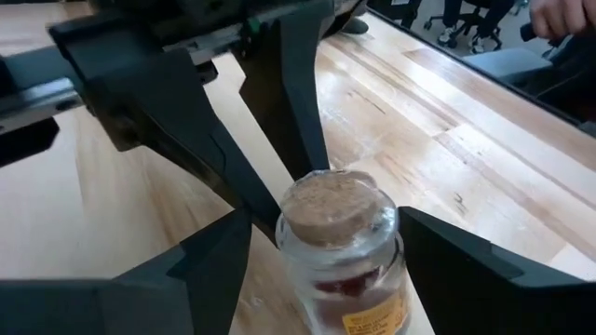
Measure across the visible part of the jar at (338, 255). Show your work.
Physical size ≈ 3.6 cm
Opposite edges: (286, 263), (402, 246)
Size in the image = √((402 − 286)² + (263 − 246)²) = 117 px
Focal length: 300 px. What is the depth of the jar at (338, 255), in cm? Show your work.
Distance = focal length × physical size ÷ size in the image = 300 × 3.6 ÷ 117 = 9.2 cm
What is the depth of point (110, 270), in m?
0.132
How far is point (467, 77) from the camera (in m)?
0.314
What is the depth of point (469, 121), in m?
0.255
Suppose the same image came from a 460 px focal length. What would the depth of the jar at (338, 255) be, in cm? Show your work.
Distance = focal length × physical size ÷ size in the image = 460 × 3.6 ÷ 117 = 14.2 cm
